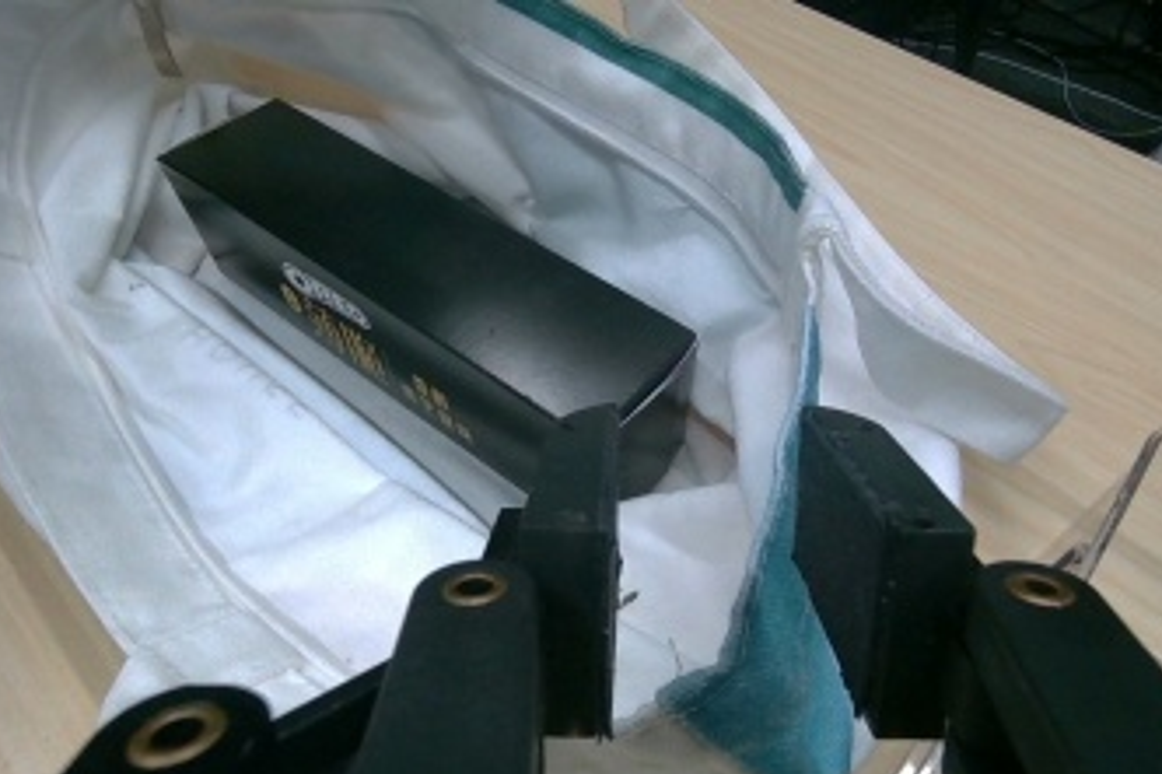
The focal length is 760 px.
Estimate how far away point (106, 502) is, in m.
0.20
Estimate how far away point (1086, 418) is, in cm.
27.5
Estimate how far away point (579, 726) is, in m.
0.08
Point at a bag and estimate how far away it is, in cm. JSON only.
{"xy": [250, 523], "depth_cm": 21.4}
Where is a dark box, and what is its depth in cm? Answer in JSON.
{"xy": [498, 341], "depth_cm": 20.8}
